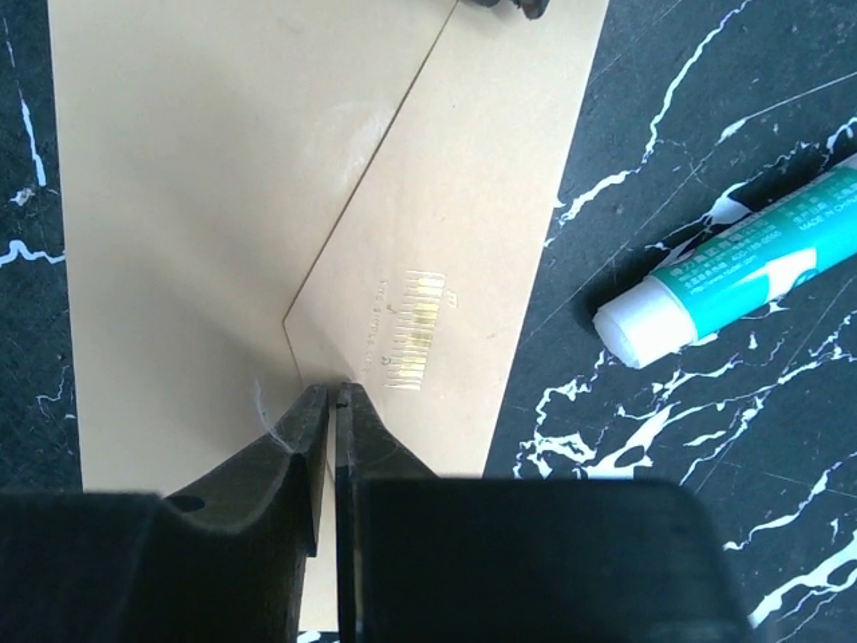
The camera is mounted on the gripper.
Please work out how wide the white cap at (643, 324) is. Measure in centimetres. A grasp on the white cap at (643, 324) requires a jaw opening of about 1.8 centimetres.
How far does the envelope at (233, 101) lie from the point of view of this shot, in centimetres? The estimated depth of the envelope at (233, 101) from the camera is 12.0 centimetres.
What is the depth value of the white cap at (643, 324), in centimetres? Looking through the camera, the white cap at (643, 324) is about 13.4 centimetres away.
